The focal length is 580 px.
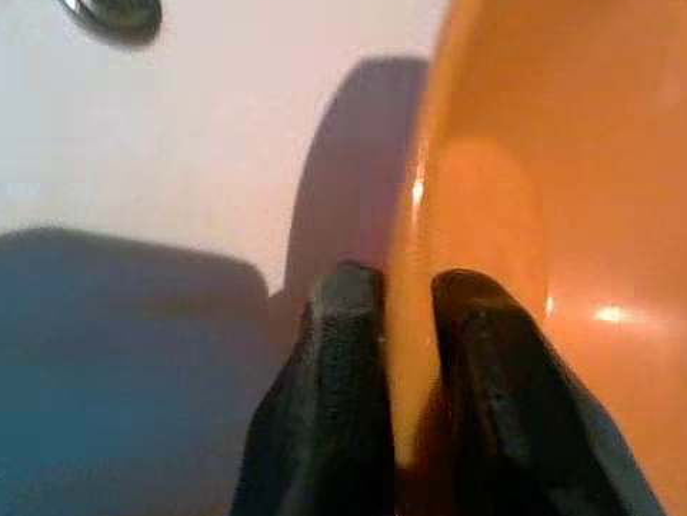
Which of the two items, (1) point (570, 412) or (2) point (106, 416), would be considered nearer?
(1) point (570, 412)

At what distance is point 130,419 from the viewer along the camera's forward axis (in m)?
0.10

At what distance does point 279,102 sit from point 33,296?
67 mm

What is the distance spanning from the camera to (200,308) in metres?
0.11

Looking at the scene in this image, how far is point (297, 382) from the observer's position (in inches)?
2.58

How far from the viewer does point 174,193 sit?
0.11m

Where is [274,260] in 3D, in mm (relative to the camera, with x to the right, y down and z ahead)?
(-14, 1, 123)

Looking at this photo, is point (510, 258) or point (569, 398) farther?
point (510, 258)

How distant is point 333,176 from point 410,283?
7.2 cm

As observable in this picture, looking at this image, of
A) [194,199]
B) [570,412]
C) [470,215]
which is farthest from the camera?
[470,215]

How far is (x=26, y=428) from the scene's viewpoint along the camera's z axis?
8.7cm

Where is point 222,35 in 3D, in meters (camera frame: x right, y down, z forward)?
(-0.025, -0.047, 0.121)

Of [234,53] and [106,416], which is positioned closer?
[106,416]

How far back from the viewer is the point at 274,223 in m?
0.12

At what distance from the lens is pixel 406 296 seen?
73mm

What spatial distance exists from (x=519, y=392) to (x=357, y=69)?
0.369 feet

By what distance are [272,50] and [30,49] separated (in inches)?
2.13

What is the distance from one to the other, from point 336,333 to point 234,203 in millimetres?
56

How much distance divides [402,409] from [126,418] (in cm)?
5.2

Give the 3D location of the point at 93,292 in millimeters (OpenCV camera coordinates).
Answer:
(-41, 6, 96)

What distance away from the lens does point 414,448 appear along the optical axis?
2.71 inches

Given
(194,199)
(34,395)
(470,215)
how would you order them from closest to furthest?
(34,395) < (194,199) < (470,215)

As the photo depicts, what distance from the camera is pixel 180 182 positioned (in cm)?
10.8
